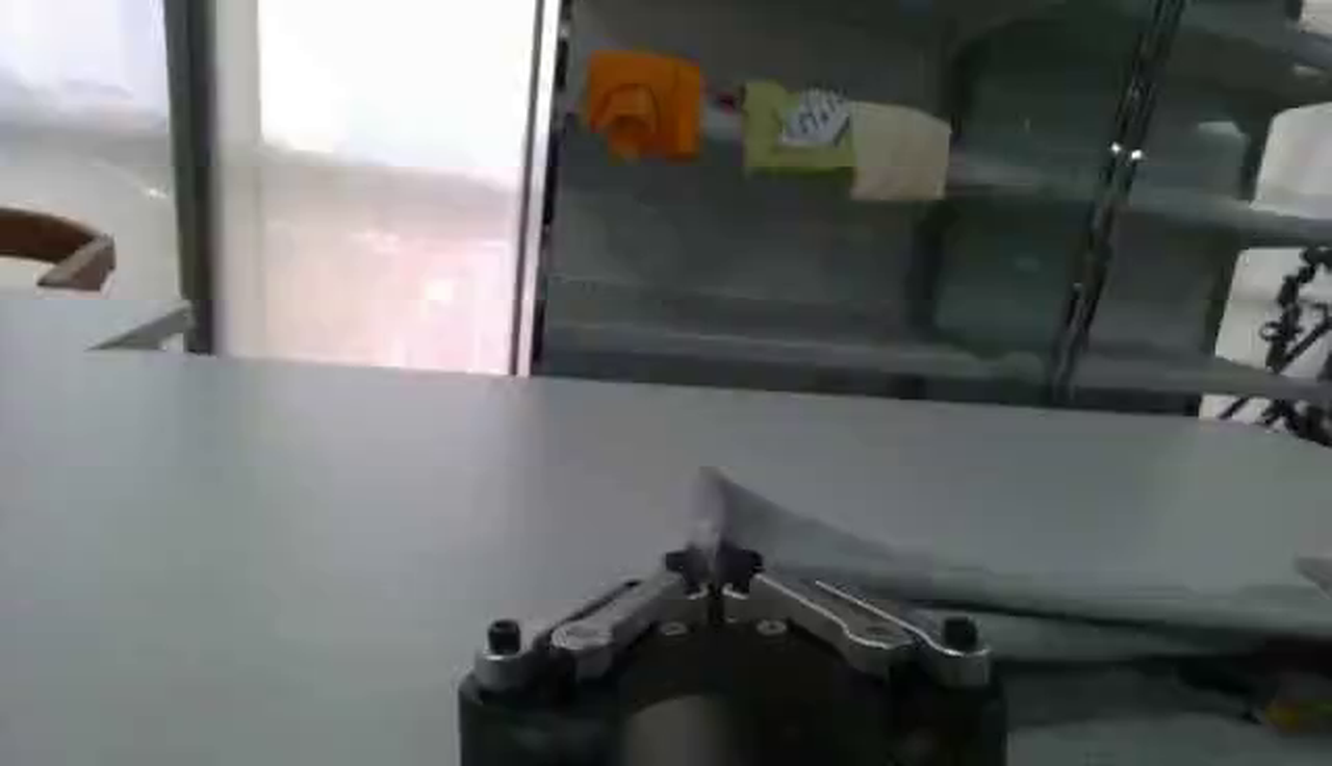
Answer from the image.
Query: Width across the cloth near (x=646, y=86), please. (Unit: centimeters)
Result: Roughly 17.7 cm.
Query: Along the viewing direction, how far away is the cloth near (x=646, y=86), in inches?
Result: Roughly 40.6 in.
